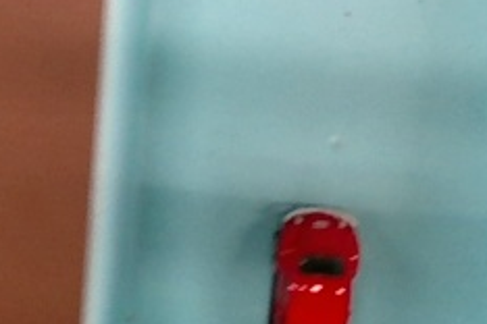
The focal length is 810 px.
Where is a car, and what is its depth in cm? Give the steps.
Location: (317, 254)
Edge pixels: (272, 299), (351, 306)
Size in pixels = √((351 - 272)² + (306 - 299)²) = 79 px
Real size ≈ 4.2 cm
Depth = focal length × real size / size in pixels = 810 × 4.2 / 79 = 43.1 cm
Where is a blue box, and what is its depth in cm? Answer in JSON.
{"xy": [404, 30], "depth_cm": 44.5}
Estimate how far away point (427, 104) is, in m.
0.451
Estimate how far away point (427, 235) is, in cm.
46.3
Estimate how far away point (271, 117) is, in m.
0.456
